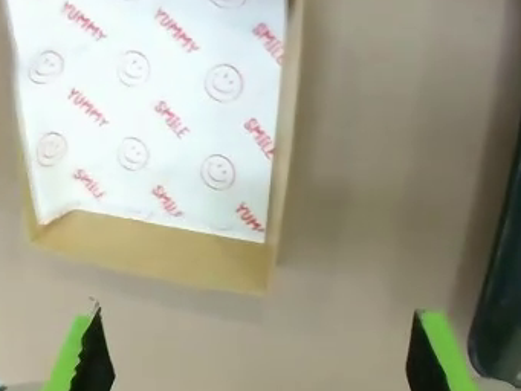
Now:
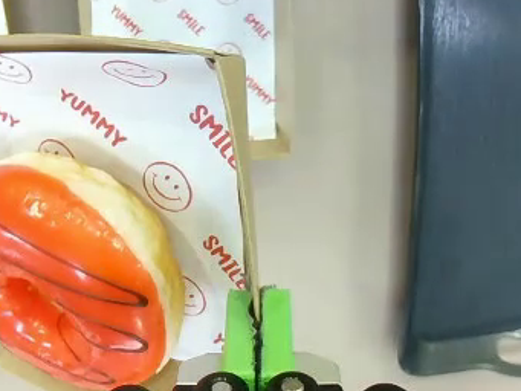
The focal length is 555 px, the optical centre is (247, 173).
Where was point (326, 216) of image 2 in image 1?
[382, 30]
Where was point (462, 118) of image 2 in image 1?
out of view
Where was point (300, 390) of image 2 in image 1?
on the gripper
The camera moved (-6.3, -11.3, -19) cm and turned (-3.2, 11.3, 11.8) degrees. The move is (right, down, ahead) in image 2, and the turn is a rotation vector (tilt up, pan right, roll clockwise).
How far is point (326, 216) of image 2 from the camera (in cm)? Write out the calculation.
Same point in image 1: (382, 30)
Lens distortion: too large to triangulate
Estimated depth ≈ 42.0 cm
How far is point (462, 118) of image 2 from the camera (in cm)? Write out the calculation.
Same point in image 1: out of view, so can't triangulate
Estimated depth ≈ 38.6 cm
